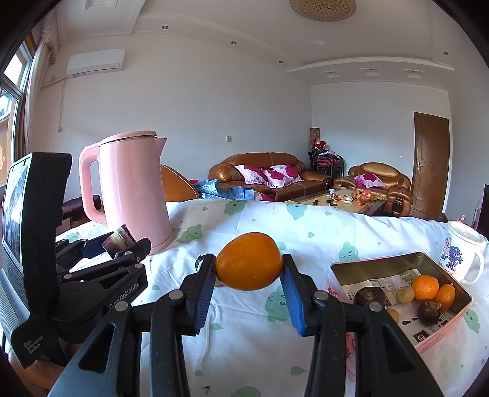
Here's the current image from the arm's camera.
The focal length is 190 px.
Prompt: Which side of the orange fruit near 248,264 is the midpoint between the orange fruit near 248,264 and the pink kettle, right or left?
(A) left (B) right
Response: A

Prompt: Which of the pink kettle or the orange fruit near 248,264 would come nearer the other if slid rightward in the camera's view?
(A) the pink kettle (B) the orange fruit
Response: A

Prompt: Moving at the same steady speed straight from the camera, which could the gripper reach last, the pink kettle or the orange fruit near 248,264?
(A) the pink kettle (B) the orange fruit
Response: A

